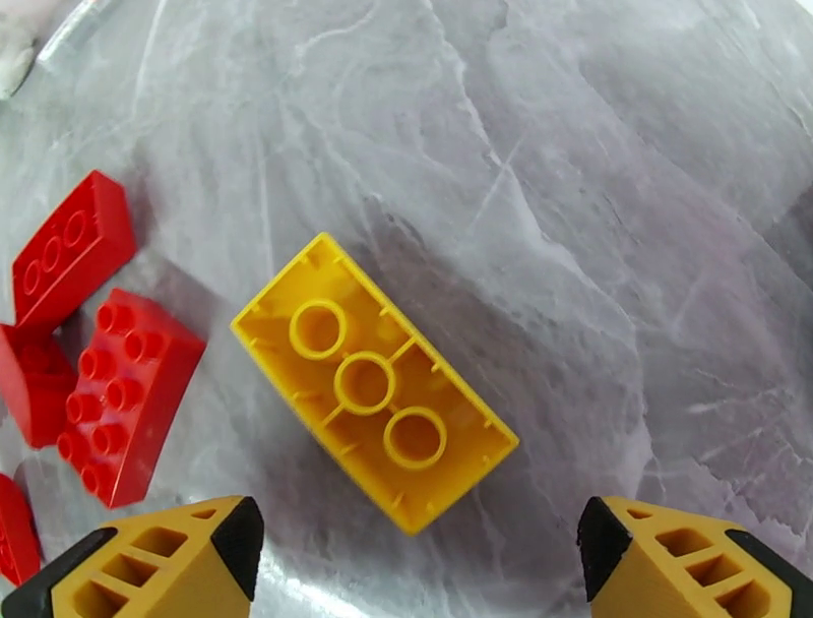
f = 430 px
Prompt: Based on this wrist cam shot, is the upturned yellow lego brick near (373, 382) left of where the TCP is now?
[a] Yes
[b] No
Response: a

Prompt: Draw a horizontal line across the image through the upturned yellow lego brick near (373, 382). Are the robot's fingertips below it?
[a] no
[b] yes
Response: b

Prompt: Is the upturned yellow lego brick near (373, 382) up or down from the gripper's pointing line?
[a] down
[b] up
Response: b

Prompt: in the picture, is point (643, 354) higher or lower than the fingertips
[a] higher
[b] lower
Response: a

